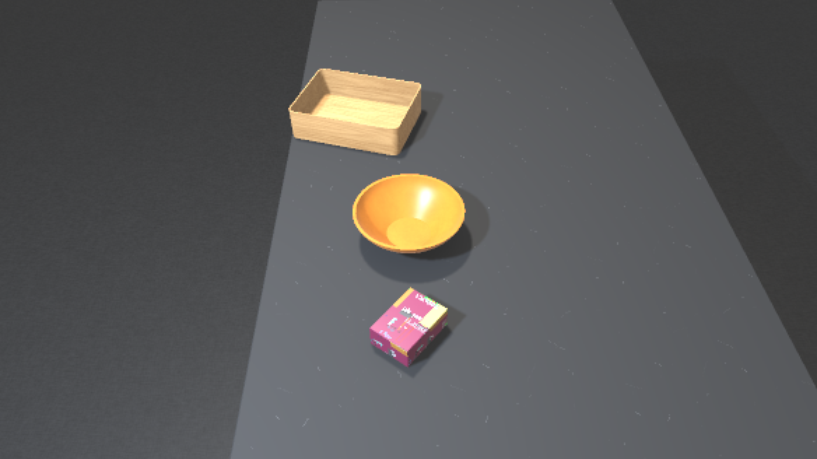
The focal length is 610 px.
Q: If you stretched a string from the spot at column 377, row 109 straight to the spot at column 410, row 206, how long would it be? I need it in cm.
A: 30.6
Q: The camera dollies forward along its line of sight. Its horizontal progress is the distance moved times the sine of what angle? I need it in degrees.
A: 46
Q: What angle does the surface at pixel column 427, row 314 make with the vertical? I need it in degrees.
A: 90
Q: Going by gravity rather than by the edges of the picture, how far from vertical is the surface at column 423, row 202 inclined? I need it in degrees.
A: 48
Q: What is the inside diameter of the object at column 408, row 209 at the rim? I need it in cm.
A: 16.2
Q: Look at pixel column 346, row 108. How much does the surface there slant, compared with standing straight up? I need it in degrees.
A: 90
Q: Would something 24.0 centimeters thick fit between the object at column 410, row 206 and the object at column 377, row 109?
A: Nope.
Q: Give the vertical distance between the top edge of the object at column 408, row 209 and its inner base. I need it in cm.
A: 4.9
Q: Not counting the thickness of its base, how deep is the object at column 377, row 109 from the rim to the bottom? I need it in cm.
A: 5.5
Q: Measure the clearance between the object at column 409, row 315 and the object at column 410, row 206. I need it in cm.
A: 5.9
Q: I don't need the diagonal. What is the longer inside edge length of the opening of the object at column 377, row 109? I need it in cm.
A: 20.8
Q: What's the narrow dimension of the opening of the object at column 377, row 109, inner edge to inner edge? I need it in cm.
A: 15.3
